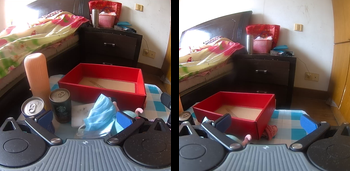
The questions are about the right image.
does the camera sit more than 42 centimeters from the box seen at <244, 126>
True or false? false
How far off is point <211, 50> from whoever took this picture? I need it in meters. 0.844 meters from the camera.
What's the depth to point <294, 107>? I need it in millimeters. 1014 millimeters or so.
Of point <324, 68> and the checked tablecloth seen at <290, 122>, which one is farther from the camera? I'd go with point <324, 68>.
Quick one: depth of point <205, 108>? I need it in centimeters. Around 40.2 centimeters.
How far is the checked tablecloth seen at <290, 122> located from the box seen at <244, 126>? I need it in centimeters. Just about 20.9 centimeters.
